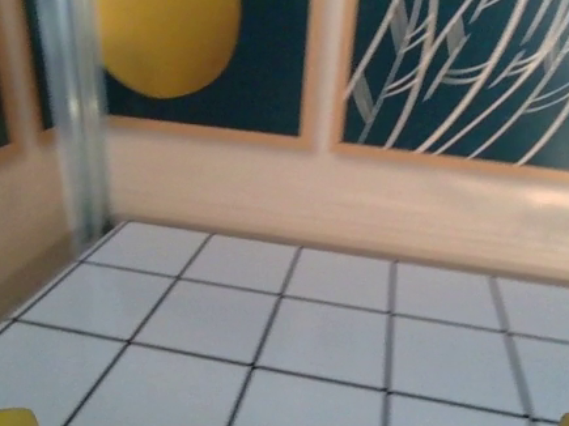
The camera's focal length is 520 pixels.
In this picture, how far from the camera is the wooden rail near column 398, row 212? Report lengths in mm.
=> 548
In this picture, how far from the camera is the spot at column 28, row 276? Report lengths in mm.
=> 510
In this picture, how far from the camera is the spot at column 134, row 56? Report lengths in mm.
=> 544
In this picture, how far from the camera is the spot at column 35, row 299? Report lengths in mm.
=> 443
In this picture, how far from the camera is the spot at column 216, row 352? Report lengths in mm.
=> 392
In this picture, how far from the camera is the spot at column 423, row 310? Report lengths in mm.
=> 462
